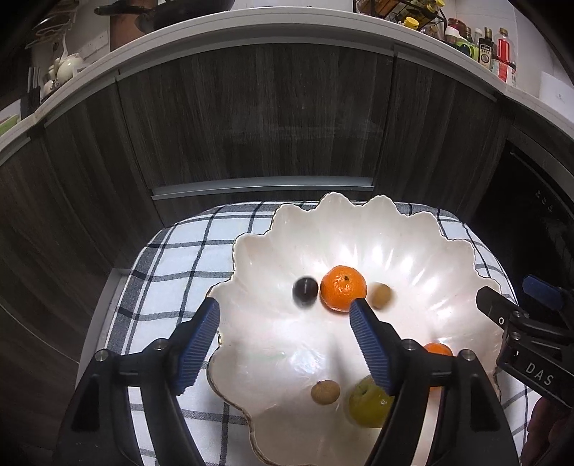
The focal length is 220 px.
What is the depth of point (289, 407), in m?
0.142
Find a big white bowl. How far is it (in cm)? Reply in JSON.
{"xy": [412, 236], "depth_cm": 23.6}
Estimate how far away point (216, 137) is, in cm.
42.0
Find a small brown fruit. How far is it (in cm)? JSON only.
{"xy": [381, 295], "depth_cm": 21.5}
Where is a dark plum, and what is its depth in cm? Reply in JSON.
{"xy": [305, 291], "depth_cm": 21.3}
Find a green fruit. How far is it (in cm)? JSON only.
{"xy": [367, 403], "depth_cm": 11.8}
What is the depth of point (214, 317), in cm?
10.4
